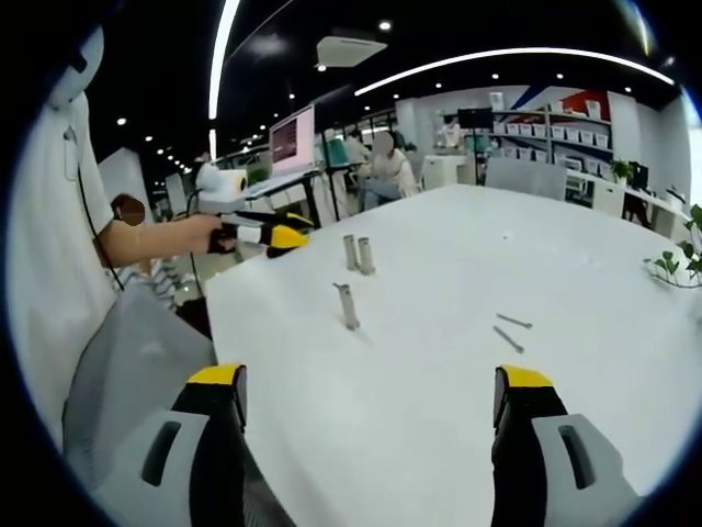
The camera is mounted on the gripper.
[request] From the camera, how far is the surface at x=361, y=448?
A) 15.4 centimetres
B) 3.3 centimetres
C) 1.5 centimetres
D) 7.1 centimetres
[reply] A
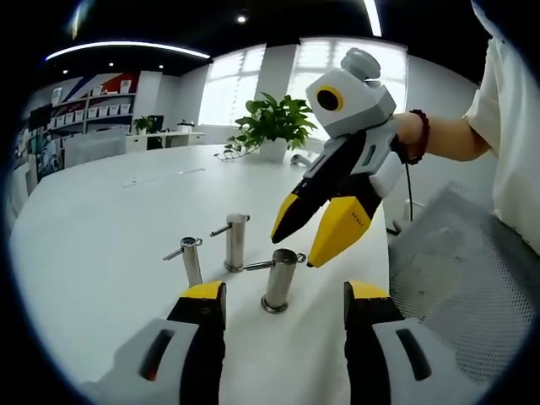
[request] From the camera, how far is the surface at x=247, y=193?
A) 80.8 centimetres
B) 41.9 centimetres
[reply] B
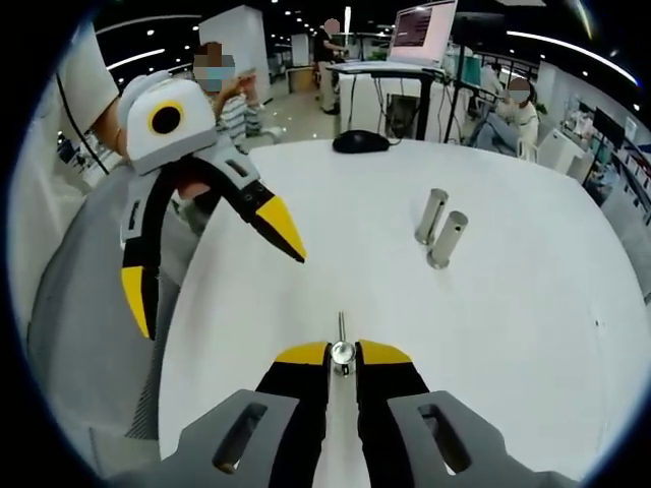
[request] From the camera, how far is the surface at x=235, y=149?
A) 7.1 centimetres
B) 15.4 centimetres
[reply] B
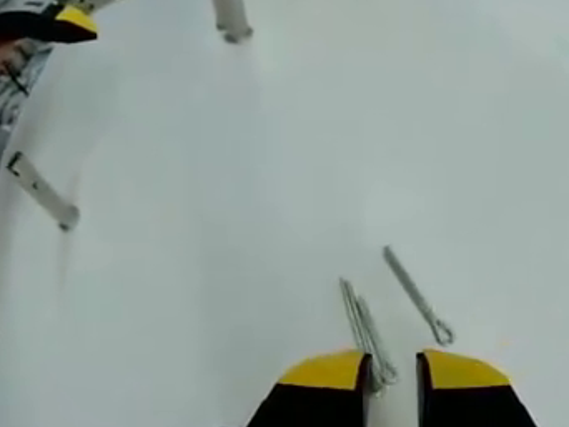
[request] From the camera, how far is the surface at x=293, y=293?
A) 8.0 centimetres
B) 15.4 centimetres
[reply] B
